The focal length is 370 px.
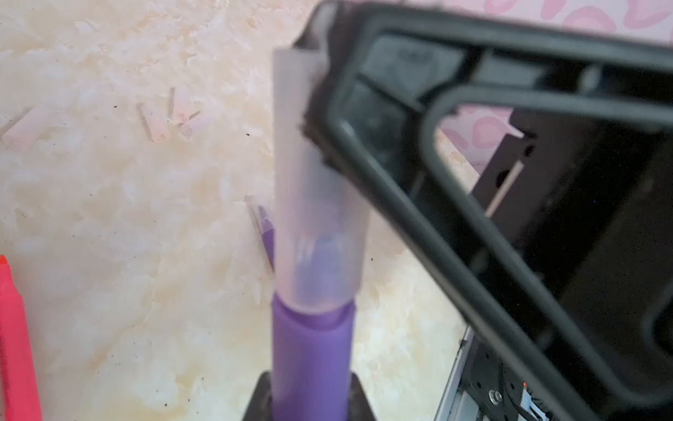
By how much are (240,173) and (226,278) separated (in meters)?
0.11

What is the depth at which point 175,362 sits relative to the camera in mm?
256

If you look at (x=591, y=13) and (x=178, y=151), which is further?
(x=591, y=13)

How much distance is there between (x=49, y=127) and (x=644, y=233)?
35.4 centimetres

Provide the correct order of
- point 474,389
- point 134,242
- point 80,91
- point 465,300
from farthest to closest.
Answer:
1. point 474,389
2. point 80,91
3. point 134,242
4. point 465,300

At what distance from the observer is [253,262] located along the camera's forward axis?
329 mm

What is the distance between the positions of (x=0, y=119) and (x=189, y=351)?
0.22 metres

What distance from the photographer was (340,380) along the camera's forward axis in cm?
7.1

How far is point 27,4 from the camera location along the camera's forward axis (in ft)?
1.00

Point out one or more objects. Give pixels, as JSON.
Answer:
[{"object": "pale translucent pen cap", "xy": [314, 196]}, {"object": "purple pen", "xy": [310, 355]}]

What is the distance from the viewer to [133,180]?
29.5 centimetres

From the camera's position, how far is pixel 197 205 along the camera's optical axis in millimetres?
320

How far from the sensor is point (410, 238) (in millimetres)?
51

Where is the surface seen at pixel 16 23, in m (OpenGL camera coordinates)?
(-0.284, 0.154, -0.292)

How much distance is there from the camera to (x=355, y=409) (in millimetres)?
75

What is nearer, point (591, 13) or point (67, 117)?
point (67, 117)

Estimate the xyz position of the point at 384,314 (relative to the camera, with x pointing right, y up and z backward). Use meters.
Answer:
(0.047, -0.099, -0.393)

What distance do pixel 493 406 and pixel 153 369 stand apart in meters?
0.34
